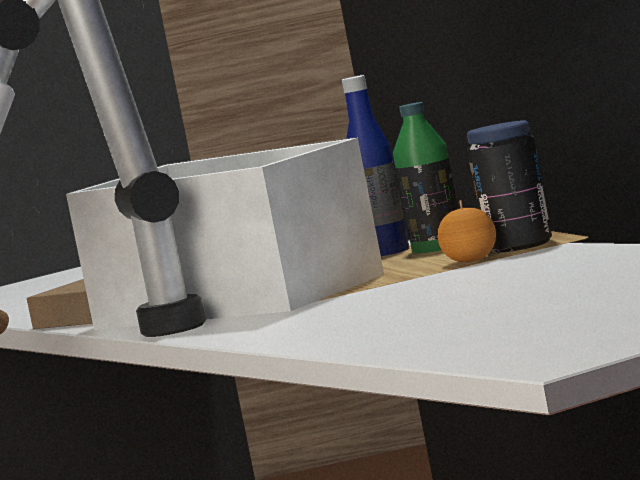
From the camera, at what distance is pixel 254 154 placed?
10.668 feet

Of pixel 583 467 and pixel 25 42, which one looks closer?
pixel 25 42

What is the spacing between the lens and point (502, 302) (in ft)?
9.123

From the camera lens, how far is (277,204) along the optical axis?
3028 mm

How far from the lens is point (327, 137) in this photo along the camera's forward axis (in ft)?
20.005

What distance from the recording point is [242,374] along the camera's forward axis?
2.805m

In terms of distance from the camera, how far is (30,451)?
3940 mm

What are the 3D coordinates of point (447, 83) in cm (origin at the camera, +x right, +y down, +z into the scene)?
(19.3, -23.7, 396.9)

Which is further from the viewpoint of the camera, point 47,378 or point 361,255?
point 47,378

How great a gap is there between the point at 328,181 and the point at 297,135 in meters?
2.981

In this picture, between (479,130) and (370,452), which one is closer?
(479,130)

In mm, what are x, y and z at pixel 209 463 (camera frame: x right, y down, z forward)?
(-172, 347, 4079)

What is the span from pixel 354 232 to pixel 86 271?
33.2cm

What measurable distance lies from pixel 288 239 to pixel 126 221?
22.1 cm

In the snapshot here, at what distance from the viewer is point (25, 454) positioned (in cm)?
393.6

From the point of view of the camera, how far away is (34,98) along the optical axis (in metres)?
3.938

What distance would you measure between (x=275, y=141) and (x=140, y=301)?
294.9cm

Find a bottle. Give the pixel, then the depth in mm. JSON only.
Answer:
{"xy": [423, 179], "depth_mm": 3305}
